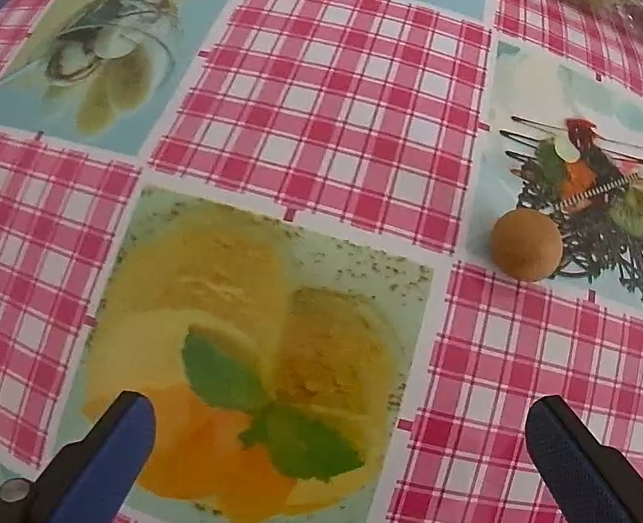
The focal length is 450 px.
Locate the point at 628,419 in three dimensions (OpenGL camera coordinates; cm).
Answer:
(12.2, -6.3, -14.0)

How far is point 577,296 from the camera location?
15.4 cm

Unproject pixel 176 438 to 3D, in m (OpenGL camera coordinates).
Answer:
(-0.049, -0.059, -0.136)

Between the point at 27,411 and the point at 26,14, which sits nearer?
the point at 27,411

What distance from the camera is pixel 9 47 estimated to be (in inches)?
7.29

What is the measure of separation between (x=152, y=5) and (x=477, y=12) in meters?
0.17

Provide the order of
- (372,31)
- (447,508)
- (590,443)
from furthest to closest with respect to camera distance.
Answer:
1. (372,31)
2. (447,508)
3. (590,443)

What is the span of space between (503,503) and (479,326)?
0.07m

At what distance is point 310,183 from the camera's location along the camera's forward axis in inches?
6.45

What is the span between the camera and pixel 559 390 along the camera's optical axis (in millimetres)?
144

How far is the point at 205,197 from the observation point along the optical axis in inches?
6.32

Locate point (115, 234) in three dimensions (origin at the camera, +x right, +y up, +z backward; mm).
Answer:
(-78, 10, -156)

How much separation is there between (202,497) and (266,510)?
2.2cm

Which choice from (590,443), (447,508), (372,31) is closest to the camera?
(590,443)

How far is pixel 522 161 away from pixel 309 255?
98 millimetres

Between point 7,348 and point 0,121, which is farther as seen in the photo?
point 0,121

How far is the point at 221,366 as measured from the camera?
0.473ft

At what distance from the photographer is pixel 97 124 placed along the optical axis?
16.9 centimetres

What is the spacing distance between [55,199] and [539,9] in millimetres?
260

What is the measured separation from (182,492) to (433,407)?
9.0 cm

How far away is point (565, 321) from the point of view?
15.2cm

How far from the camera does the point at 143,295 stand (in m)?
0.15
